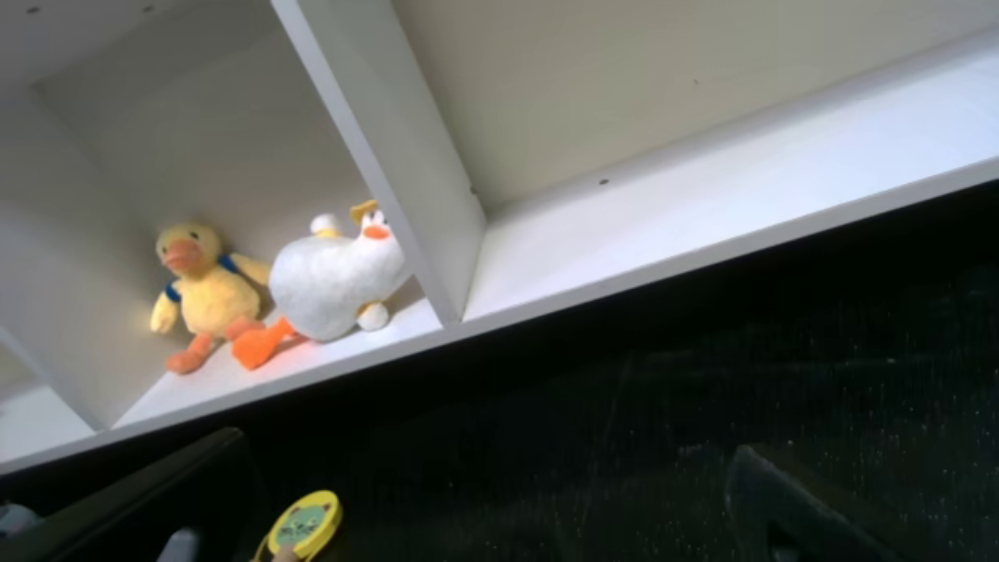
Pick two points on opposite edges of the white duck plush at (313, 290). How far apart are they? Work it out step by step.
True span: about 7.5 cm
Opposite edges: (298, 240), (329, 339)
Apparent span = sqrt((329 - 298)^2 + (339 - 240)^2) = 104 px
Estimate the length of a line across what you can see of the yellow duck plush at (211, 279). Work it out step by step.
True span: about 11.9 cm
Opposite edges: (205, 360), (215, 231)
Apparent span = sqrt((215 - 205)^2 + (360 - 231)^2) = 129 px
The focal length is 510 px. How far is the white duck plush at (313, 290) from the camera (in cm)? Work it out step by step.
Distance = focal length * true span / apparent span = 510 * 7.5 / 104 = 36.8 cm
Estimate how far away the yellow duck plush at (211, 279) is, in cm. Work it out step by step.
Distance = focal length * true span / apparent span = 510 * 11.9 / 129 = 47.0 cm
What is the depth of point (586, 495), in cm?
29.3
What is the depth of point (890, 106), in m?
0.351
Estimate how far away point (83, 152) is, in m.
0.451
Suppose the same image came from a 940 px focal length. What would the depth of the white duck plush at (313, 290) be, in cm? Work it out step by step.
Distance = focal length * true span / apparent span = 940 * 7.5 / 104 = 67.8 cm
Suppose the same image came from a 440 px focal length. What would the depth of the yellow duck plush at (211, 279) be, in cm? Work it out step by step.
Distance = focal length * true span / apparent span = 440 * 11.9 / 129 = 40.6 cm
